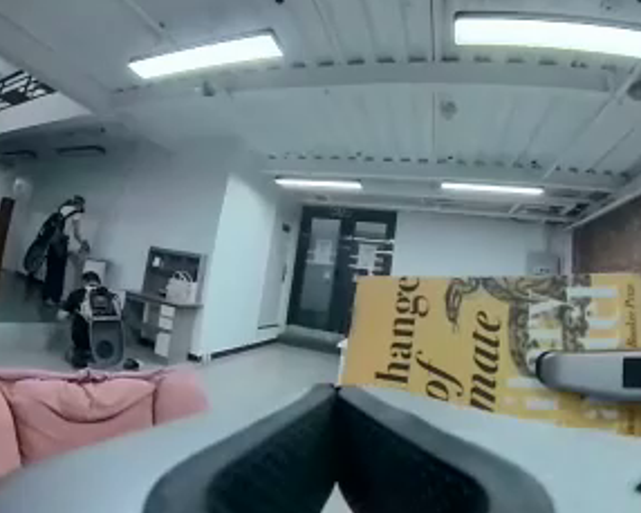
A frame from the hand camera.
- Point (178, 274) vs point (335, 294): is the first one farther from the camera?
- Nope.
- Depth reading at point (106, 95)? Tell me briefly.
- Measured from the camera, point (106, 95) is 314cm away.
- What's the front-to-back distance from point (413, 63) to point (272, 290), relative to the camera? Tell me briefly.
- Subtracting the depth of point (413, 63) from that of point (272, 290) gives 319cm.
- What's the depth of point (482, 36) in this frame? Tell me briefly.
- Along the camera's viewing axis, point (482, 36) is 142cm out.
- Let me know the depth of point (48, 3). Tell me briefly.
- Point (48, 3) is at a depth of 176cm.
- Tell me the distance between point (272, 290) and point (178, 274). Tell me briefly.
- The 3D distance between point (272, 290) and point (178, 274) comes to 174cm.
